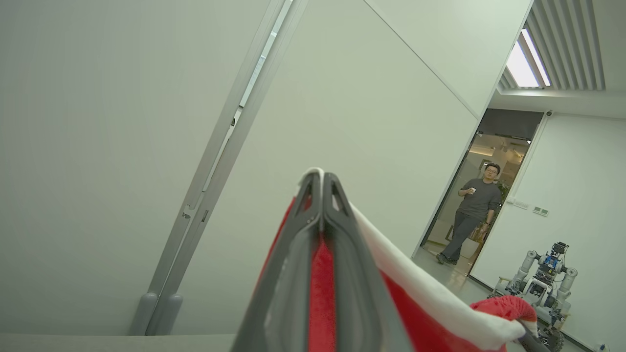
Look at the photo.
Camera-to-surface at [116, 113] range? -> 19.5 inches
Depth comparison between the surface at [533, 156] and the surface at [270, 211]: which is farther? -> the surface at [533, 156]
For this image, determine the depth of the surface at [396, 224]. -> 40.5 inches
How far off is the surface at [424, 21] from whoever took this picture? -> 31.8 inches
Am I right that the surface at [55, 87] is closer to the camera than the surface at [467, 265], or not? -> yes
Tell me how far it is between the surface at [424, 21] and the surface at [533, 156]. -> 158.4 inches
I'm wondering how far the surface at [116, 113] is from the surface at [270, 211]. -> 17.6 inches
